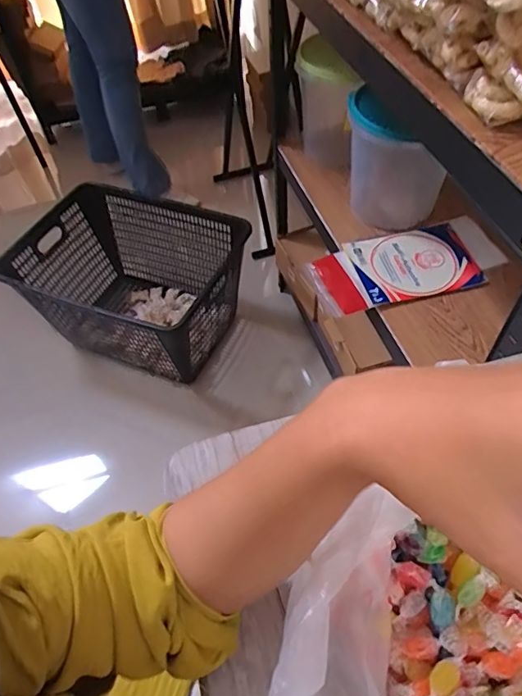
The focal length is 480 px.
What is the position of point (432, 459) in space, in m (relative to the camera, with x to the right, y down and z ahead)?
(0.057, 0.037, 0.153)

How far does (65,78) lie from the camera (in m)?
2.097

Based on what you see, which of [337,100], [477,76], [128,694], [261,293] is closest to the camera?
[128,694]

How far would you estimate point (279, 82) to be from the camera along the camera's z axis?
125.2 centimetres

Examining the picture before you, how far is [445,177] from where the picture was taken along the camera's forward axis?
0.963 meters

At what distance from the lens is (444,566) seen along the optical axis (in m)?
0.289

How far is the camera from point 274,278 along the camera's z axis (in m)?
1.855

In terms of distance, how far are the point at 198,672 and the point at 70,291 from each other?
58.83 inches

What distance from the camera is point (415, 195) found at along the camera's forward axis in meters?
0.988

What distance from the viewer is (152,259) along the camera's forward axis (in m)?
1.640

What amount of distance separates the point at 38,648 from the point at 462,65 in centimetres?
62.9

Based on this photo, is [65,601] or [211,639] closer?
[65,601]

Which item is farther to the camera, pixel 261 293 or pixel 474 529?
pixel 261 293

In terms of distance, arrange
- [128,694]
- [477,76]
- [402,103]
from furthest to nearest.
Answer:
[402,103]
[477,76]
[128,694]

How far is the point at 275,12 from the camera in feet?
3.501

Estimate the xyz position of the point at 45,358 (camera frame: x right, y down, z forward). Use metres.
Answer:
(-0.846, 0.051, 1.906)

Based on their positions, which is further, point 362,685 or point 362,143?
point 362,143

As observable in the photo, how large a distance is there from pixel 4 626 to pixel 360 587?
186mm

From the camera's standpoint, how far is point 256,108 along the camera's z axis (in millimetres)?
2263

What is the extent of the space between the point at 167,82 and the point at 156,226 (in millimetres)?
1282

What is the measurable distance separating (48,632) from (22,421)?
6.738 ft

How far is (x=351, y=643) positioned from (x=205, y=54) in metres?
2.691

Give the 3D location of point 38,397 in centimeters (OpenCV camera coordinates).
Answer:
(-92.9, 21.4, 200.6)
